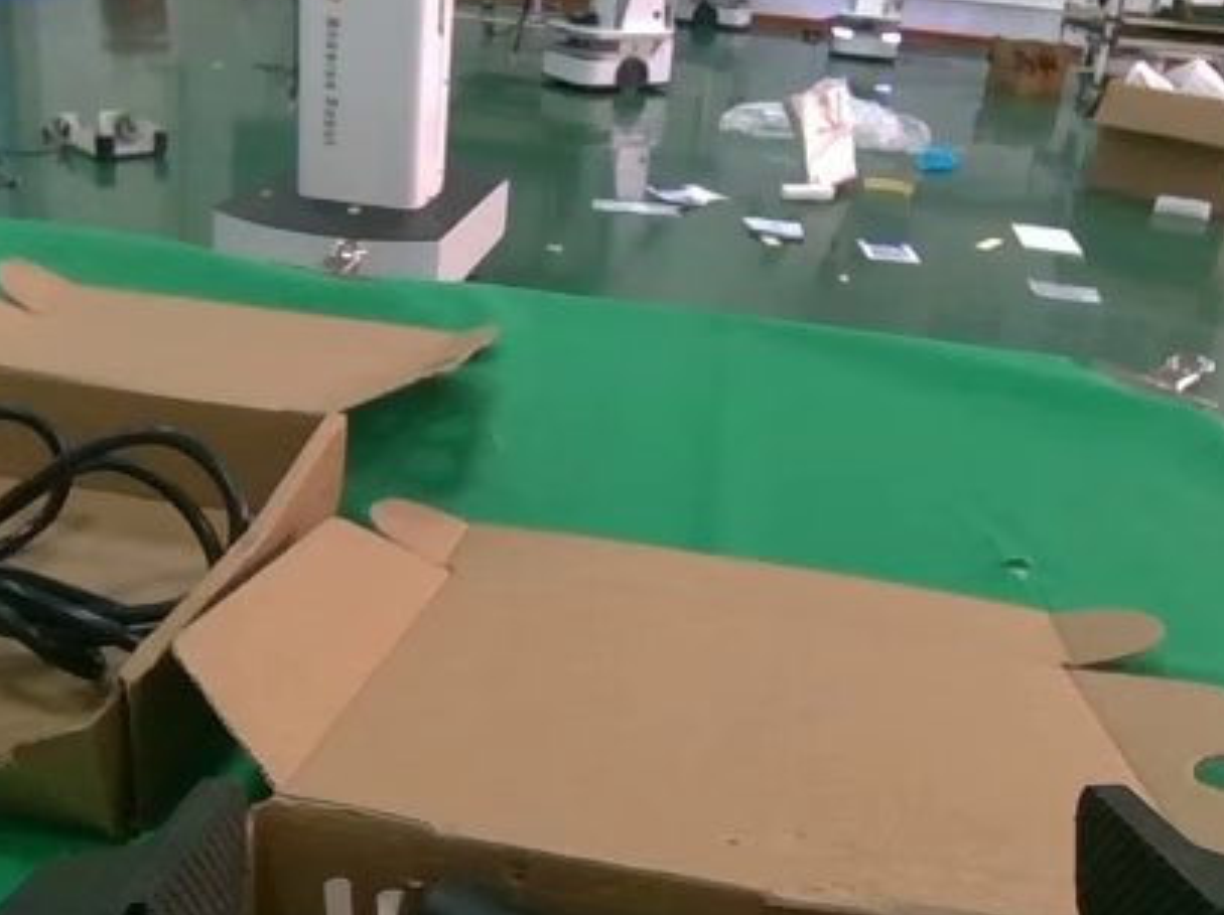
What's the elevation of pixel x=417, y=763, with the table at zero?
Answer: Approximately 4.6 cm.
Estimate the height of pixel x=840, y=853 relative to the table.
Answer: Approximately 4.6 cm.
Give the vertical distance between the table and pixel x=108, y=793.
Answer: Approximately 1.8 cm.
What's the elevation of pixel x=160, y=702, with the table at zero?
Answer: Approximately 3.6 cm.
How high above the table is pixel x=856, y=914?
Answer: Approximately 5.0 cm.
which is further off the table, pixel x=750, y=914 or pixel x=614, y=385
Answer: Pixel x=750, y=914.
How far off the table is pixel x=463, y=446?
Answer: Approximately 0.0 cm.
